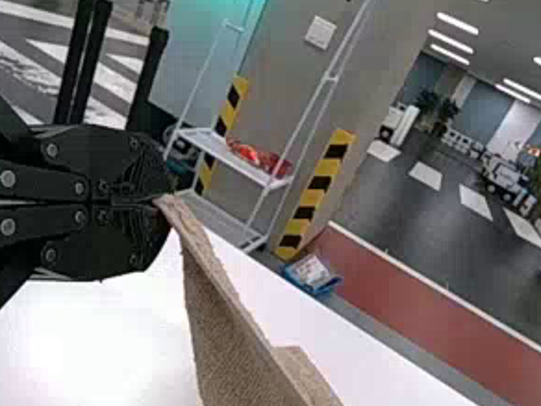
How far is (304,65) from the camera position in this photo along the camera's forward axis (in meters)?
2.00

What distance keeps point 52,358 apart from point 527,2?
6007 millimetres

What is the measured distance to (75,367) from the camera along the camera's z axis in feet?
1.08

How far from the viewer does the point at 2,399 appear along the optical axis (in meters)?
0.29

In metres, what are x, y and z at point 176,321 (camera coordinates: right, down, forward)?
(-0.093, 0.119, 0.414)

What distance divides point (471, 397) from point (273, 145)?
1.59 m

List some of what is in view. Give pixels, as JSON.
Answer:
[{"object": "towel", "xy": [234, 338]}]

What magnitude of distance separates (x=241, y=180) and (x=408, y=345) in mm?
1254

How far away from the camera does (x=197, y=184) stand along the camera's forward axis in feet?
7.89

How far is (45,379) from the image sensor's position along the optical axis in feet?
1.03

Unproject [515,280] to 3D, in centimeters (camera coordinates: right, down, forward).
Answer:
(242.8, 77.2, 374.1)

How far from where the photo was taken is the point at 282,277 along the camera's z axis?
207.4 cm

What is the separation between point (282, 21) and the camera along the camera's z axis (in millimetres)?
2007

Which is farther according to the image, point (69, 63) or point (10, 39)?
point (10, 39)

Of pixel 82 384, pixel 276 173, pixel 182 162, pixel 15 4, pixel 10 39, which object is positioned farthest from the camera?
pixel 15 4

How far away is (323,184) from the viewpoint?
6.931ft

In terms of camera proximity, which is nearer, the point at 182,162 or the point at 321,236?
the point at 182,162

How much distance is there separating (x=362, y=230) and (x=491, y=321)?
1.14m
